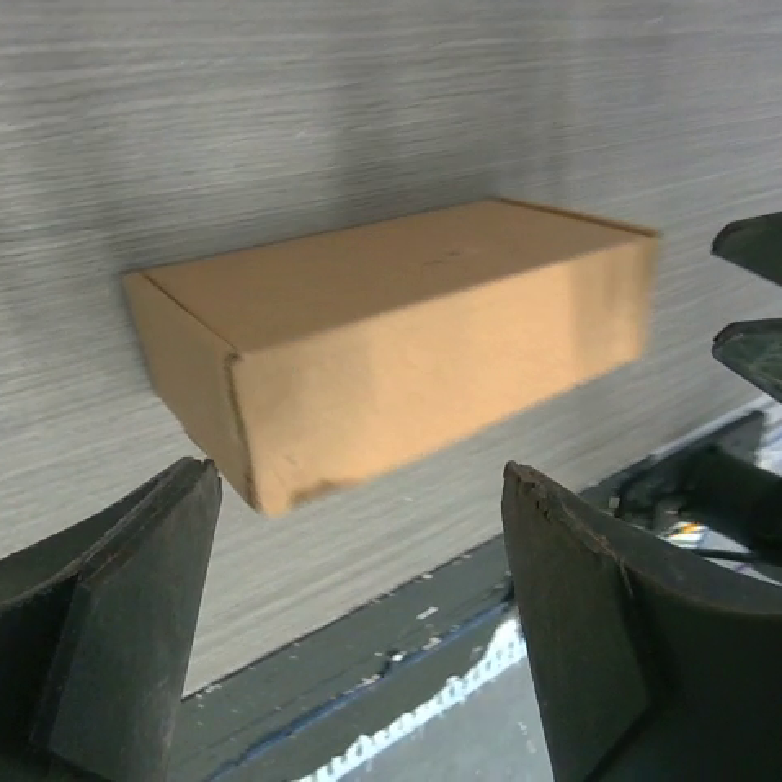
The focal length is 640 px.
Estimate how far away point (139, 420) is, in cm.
25.3
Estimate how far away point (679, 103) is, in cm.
37.2
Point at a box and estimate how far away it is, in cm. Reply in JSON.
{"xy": [322, 361], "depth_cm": 18.1}
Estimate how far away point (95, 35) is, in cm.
20.1
